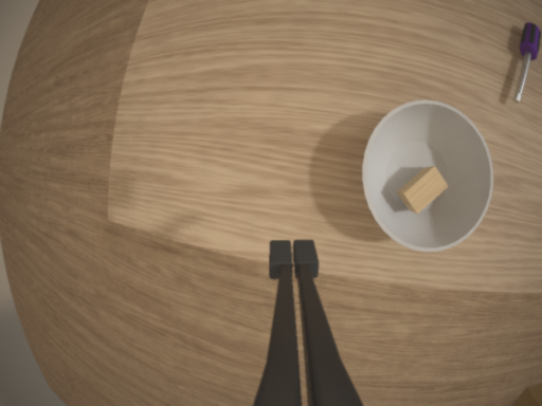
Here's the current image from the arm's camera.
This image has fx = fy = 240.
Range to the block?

17.4 cm

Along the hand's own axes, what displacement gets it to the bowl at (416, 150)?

12.2 cm to the right, 2.6 cm up, 10.8 cm forward

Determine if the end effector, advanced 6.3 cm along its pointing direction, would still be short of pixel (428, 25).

yes

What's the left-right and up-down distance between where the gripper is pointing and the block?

11.4 cm to the right, 0.1 cm up

